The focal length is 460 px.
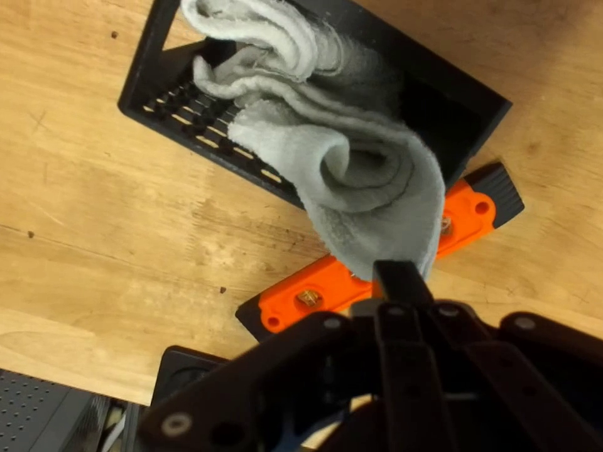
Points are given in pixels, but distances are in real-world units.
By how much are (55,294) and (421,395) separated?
38.0cm

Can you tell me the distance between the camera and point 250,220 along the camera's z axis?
13.77 inches

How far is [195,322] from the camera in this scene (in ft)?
1.29

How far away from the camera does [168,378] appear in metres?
0.41

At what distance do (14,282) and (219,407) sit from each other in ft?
1.22

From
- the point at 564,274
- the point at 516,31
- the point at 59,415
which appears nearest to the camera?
the point at 516,31

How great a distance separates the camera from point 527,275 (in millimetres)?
356

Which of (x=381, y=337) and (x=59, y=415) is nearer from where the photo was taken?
(x=381, y=337)

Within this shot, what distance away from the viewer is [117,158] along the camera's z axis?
0.34 meters

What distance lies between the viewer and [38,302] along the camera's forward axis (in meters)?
0.39

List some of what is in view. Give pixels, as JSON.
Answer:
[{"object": "white towel", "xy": [366, 181]}]

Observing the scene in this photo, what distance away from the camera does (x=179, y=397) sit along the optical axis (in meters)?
0.09

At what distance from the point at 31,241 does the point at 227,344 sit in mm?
178

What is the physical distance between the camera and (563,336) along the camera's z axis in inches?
4.40

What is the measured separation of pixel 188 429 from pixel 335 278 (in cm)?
27.1

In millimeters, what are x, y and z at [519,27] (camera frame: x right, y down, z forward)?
(134, -122, 282)

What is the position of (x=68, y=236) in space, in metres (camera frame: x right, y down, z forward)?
(-0.182, 0.009, 0.365)

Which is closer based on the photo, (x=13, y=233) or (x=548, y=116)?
(x=548, y=116)
